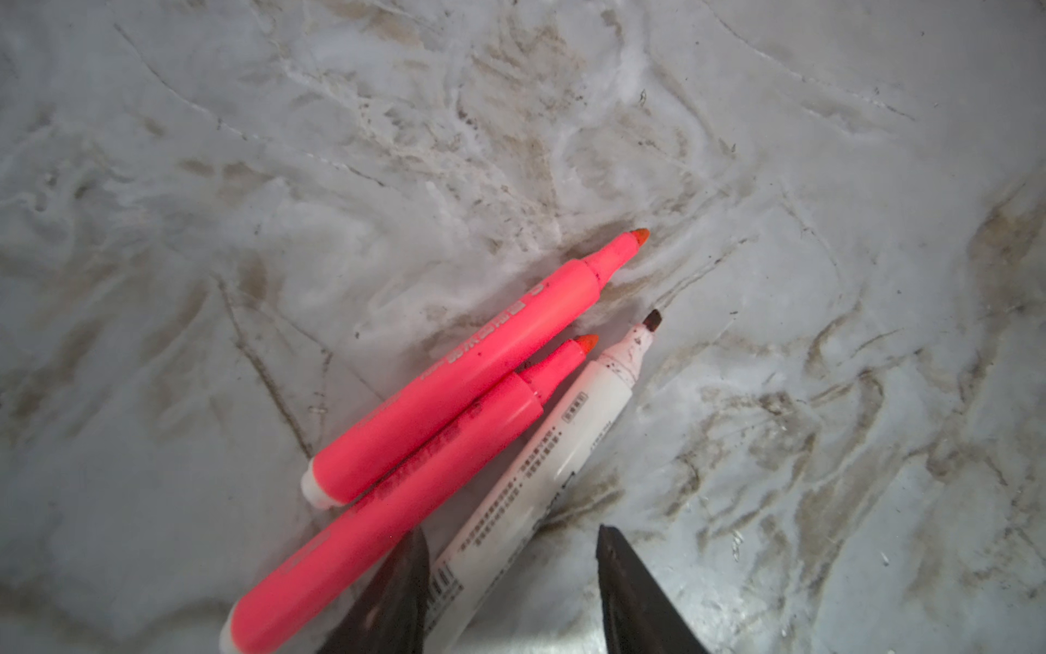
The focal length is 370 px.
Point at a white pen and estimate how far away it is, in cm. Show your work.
Position in the image: (485, 548)
Edge pixels: (513, 461), (559, 495)
Apparent size = sqrt((559 - 513)^2 + (495 - 461)^2) = 57 px
Actual size: about 1.5 cm
Distance = focal length * actual size / apparent size = 370 * 1.5 / 57 = 9.7 cm
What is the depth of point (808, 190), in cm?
13.5
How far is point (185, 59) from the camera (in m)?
0.12
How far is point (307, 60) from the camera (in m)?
0.13
